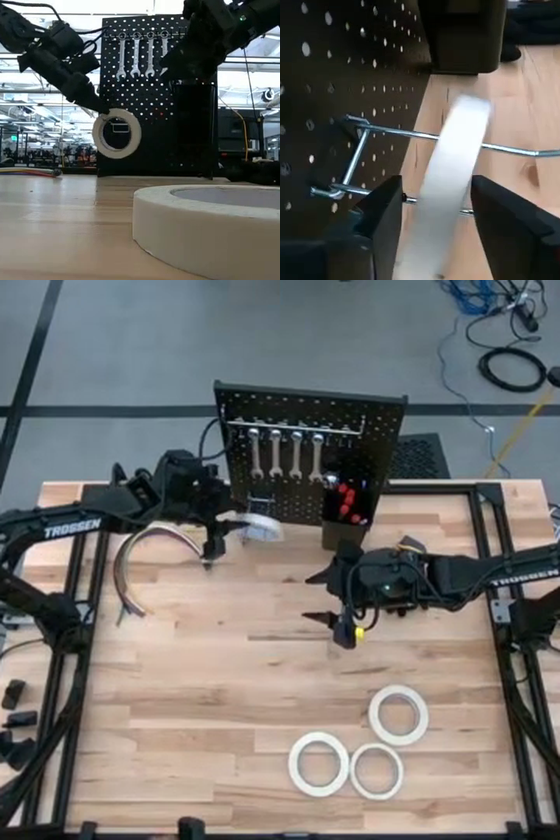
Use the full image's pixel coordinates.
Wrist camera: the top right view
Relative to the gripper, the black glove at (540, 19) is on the right.
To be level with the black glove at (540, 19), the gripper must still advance 29 centimetres.
